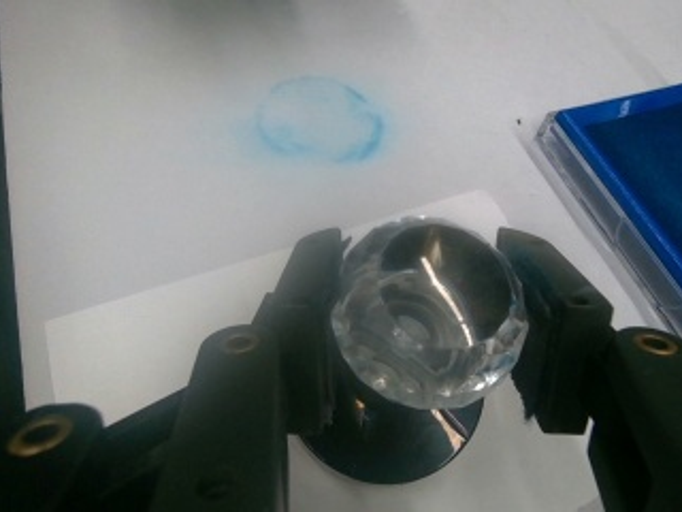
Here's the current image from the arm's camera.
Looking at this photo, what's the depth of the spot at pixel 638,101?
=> Somewhere near 17.8 cm.
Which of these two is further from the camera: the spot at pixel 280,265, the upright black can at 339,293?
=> No upright black can in view, so I can't say.
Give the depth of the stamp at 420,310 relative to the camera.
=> Looks like 8.2 cm.
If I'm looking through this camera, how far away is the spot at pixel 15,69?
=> Close to 18.0 cm.
